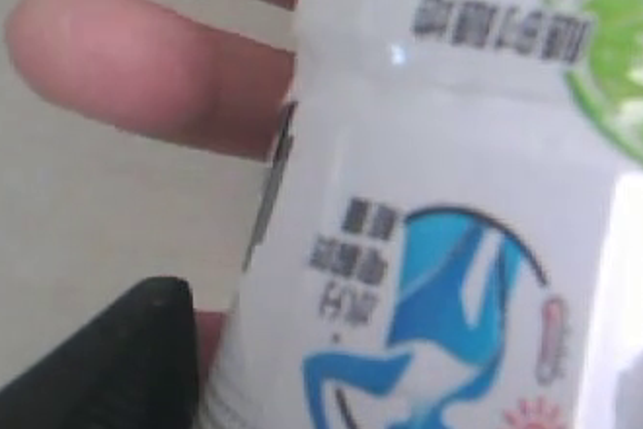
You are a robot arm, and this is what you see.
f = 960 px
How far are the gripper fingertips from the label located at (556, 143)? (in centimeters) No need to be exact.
5cm

